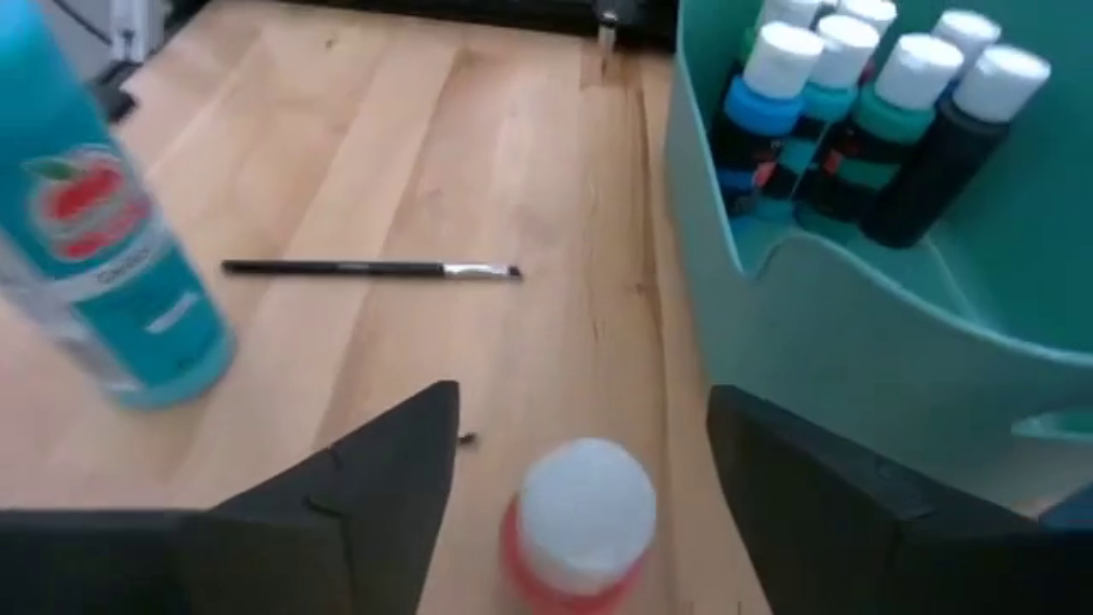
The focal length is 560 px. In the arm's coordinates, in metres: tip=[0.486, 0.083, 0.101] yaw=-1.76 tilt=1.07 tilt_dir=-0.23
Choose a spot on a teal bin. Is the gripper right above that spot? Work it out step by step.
Teal bin: pixel (888, 333)
Where the gripper would land: (549, 567)
Gap right in the image ≈ 0.071 m
Gap up in the image ≈ 0.023 m
Image right, in the arm's axes = (cos(yaw), sin(yaw)) = (cos(-1.76), sin(-1.76)) = (-0.188, -0.982)
Image up, in the arm's axes = (-sin(yaw), cos(yaw)) = (0.982, -0.188)
Move = gap right × image right + gap up × image up = 0.071 × (-0.188, -0.982) + 0.023 × (0.982, -0.188) = (0.009, -0.074) m
New position = tip + move = (0.486, 0.083) + (0.009, -0.074) = (0.495, 0.009) m
Length of the move = √(0.009² + (-0.074)²) = 0.075 m
Lined up (within 0.02 m)? 0.075 ≥ 0.02, so no
